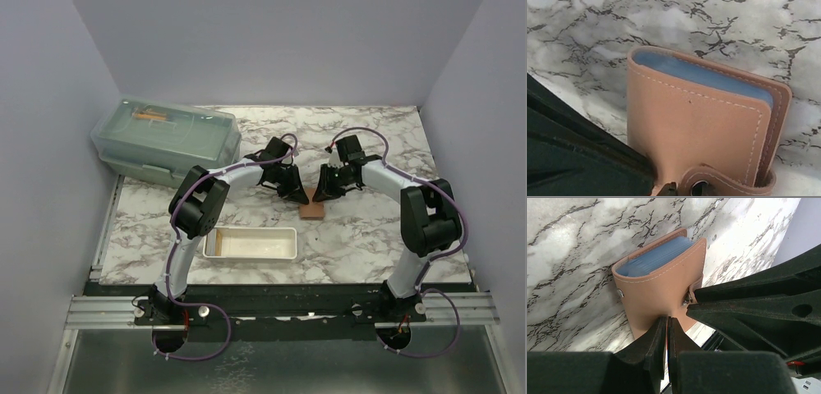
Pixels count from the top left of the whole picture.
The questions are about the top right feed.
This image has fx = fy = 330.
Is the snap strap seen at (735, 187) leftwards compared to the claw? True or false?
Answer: false
